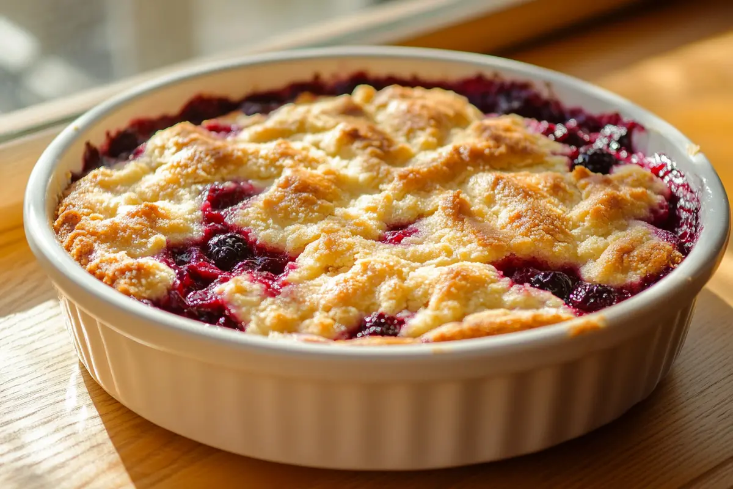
Which is the more distant of point [115, 308] and the golden brown crust?
a: the golden brown crust
b: point [115, 308]
=> a
Which is the more distant of point [594, 96] and the dark purple berry at pixel [380, 326]?
a: point [594, 96]
b: the dark purple berry at pixel [380, 326]
=> a
Which is the more distant of point [21, 315] and the white ceramic baking dish at pixel [373, 381]?
a: the white ceramic baking dish at pixel [373, 381]
b: point [21, 315]
=> b
does point [690, 216] exceed 31cm in distance from the camera
a: Yes
b: No
=> a
